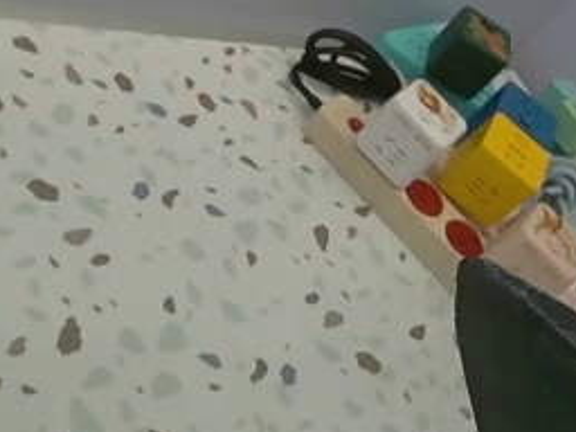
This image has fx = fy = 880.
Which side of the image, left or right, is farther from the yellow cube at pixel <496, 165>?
left
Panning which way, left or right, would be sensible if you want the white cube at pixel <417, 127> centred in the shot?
right
